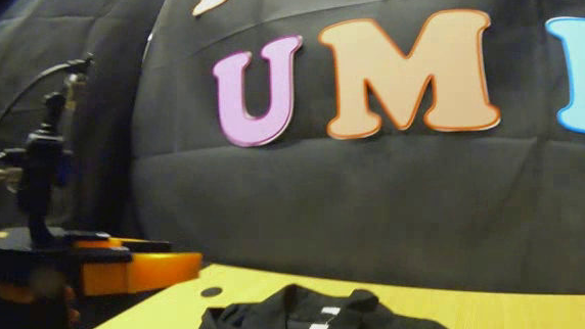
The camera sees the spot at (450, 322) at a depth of 43.5 centimetres.
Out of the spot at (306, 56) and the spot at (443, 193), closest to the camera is the spot at (443, 193).
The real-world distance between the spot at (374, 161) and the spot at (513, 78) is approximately 35.8 centimetres.
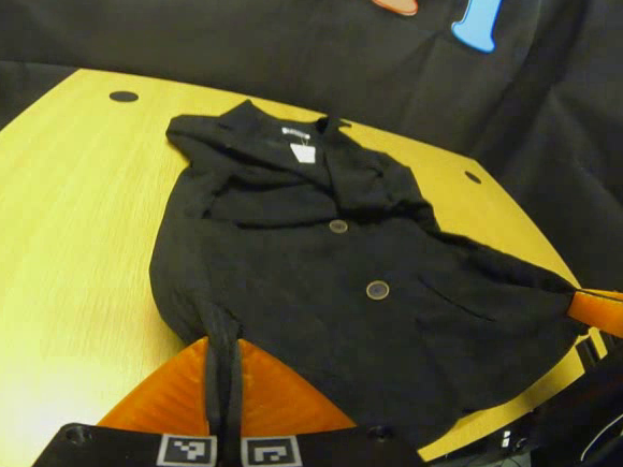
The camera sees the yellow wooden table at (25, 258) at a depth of 19.8 centimetres.
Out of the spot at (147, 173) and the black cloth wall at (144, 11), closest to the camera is the spot at (147, 173).
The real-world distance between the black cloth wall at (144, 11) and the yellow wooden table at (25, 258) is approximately 62.8 centimetres.
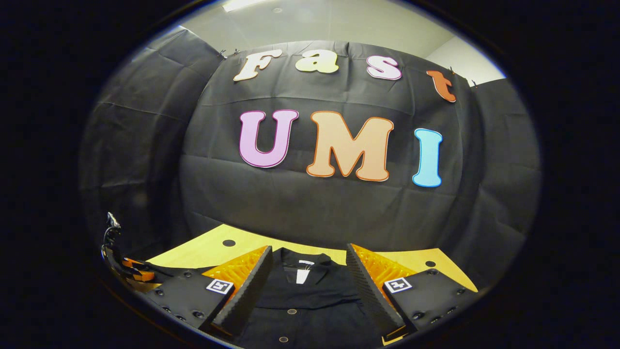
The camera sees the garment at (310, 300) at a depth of 30.9 centimetres.
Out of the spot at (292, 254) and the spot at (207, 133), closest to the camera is the spot at (292, 254).
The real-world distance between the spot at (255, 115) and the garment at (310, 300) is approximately 87.5 centimetres.
